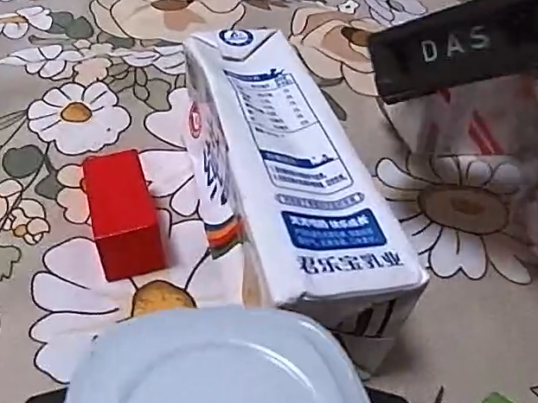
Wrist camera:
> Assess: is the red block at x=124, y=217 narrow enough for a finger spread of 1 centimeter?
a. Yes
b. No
b. No
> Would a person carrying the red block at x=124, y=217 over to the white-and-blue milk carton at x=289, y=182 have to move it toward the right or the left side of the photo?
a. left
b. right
b. right
